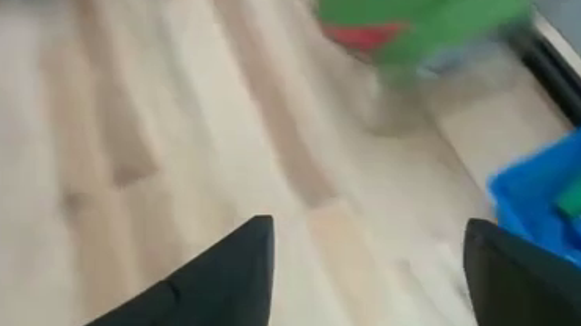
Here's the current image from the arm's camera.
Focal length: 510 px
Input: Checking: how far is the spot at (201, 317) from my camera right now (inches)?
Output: 2.6
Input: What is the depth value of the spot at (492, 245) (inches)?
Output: 3.5
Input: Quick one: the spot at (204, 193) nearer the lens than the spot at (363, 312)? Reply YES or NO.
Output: NO.
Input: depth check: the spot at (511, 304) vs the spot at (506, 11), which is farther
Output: spot at (506, 11)
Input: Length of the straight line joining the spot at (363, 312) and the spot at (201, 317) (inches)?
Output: 12.0
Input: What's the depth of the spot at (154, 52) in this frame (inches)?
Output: 19.2
